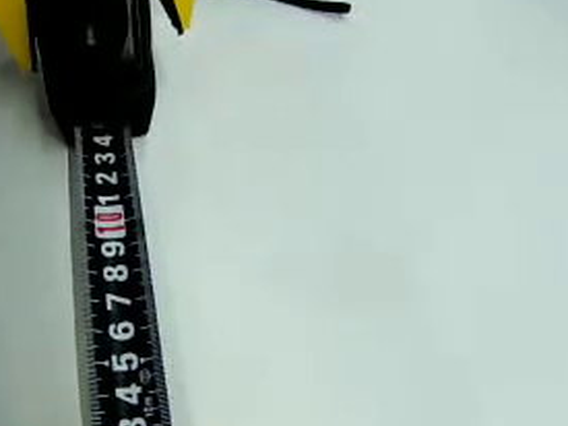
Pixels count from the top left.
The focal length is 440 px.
Which object has the greater depth, point x=180, y=58 or point x=317, y=336? -> Point x=180, y=58.
Which object has the greater depth, point x=271, y=261 or point x=75, y=278? -> Point x=271, y=261.
From where this photo was taken, how far away is point x=116, y=191? -> 5.7 inches.
Next, the distance between point x=317, y=336 and point x=13, y=249. -> 4.6 inches.
How far is point x=172, y=327 from where the picture was taken? -> 5.5 inches.
I need the actual distance from point x=75, y=278 to point x=180, y=58, not the on-screen one. -> 5.3 inches.
From point x=116, y=191, how far is point x=271, y=261? -> 2.4 inches.
What depth does the camera see point x=13, y=249 at? -> 5.4 inches.
